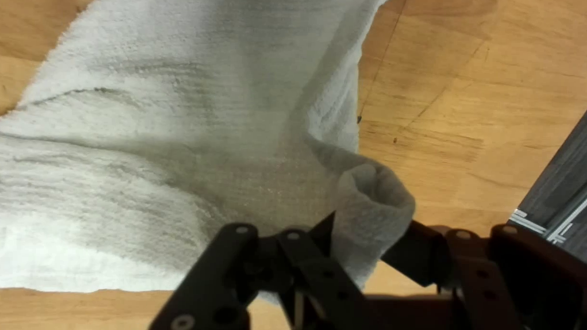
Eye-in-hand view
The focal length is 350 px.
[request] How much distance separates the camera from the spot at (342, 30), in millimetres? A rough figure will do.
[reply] 215
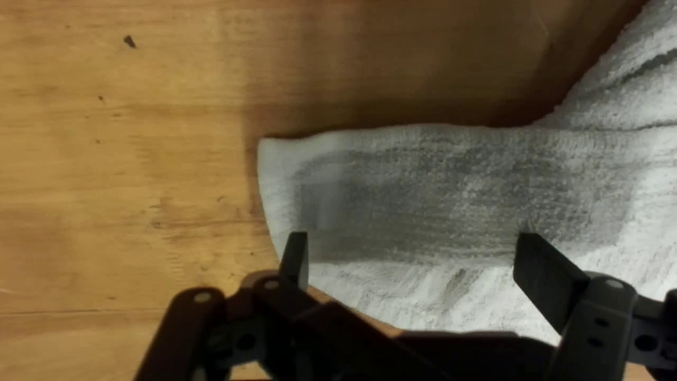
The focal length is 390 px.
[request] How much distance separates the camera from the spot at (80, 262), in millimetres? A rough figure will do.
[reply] 201
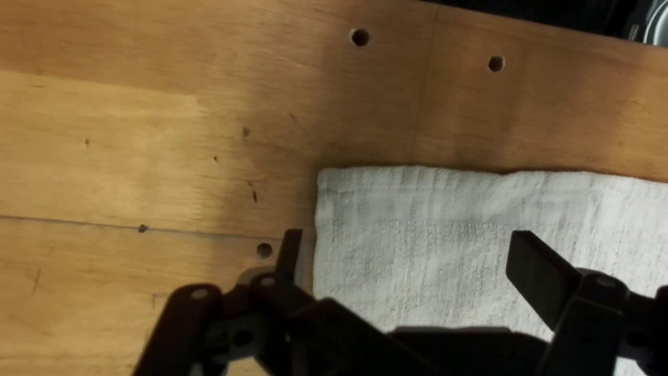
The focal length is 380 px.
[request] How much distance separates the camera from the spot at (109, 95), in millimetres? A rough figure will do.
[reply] 200
